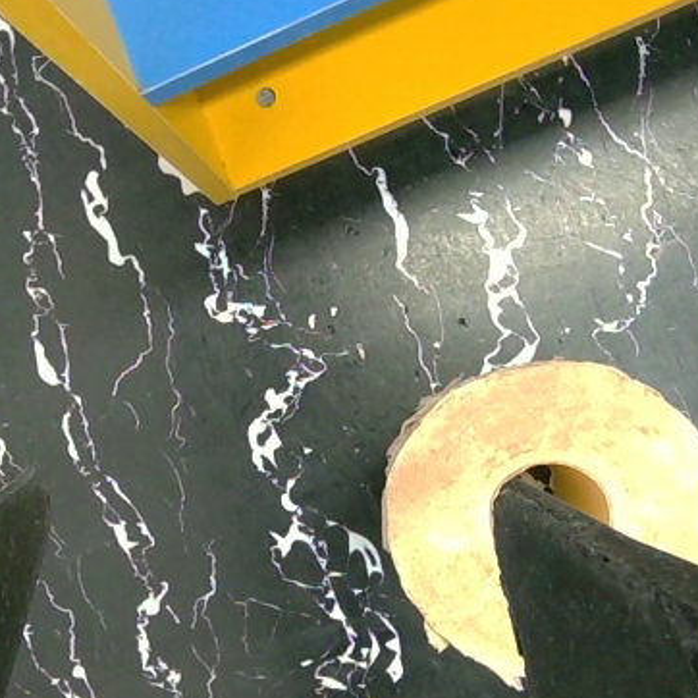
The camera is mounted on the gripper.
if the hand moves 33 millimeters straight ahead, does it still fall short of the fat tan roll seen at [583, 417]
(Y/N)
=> Y
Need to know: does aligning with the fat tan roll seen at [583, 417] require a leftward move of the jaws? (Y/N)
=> N
